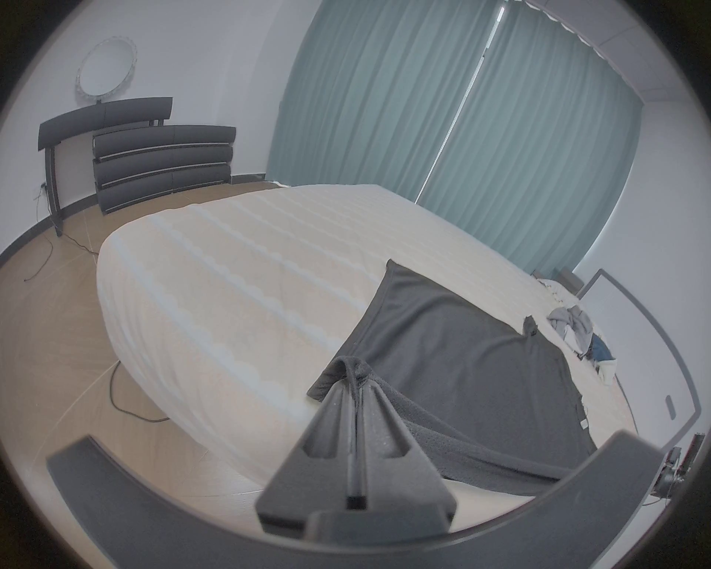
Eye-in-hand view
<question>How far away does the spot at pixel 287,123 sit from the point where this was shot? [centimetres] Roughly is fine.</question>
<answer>Roughly 155 centimetres.</answer>
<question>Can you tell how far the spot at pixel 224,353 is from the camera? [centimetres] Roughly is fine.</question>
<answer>That's 15 centimetres.</answer>
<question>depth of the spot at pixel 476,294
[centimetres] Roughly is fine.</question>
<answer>Close to 43 centimetres.</answer>
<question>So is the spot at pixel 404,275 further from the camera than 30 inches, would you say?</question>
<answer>No</answer>
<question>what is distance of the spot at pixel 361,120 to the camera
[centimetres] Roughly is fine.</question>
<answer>It's about 135 centimetres away.</answer>
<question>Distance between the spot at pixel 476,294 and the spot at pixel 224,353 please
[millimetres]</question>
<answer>Straight line: 505 millimetres.</answer>
